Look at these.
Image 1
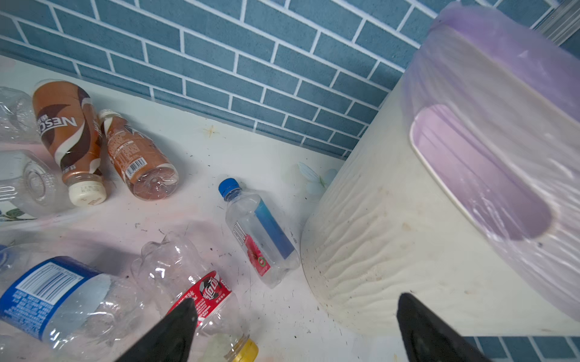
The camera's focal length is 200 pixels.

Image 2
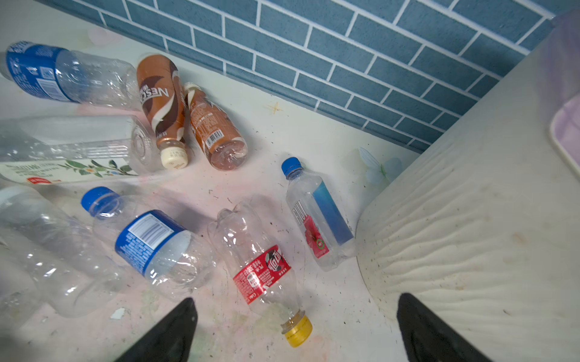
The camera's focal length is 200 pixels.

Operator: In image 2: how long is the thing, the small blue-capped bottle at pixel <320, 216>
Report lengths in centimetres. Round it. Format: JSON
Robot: {"result_cm": 16}
